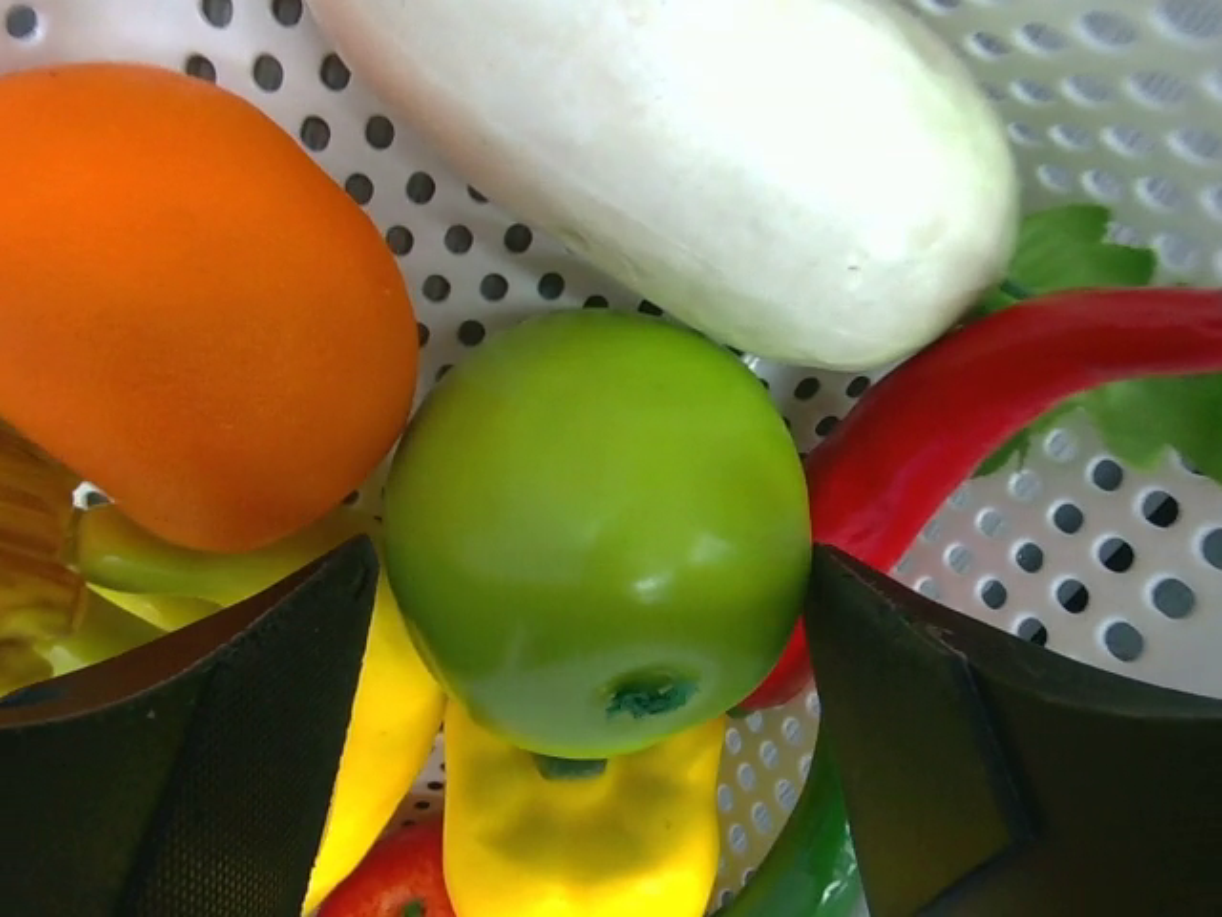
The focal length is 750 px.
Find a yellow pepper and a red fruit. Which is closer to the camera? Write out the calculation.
Yellow pepper: at (613, 841), depth ≈ 16.2 cm
Red fruit: at (396, 879), depth ≈ 21.5 cm
Comparison: 16.2 < 21.5
Closer to the camera: yellow pepper
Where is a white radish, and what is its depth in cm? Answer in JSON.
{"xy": [787, 170], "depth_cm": 9.8}
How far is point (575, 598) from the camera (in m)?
0.110
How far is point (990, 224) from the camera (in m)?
0.109
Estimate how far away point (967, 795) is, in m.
0.083
